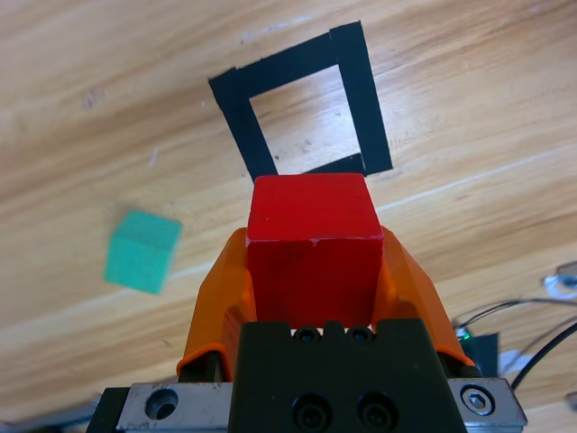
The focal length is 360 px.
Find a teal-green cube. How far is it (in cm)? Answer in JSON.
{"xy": [141, 253], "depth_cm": 24.1}
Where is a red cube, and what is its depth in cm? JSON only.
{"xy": [312, 244], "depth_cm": 10.6}
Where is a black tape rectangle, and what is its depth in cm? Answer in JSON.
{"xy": [300, 101], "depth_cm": 23.8}
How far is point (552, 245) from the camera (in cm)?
30.1
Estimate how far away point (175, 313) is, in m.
0.318
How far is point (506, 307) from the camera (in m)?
0.331
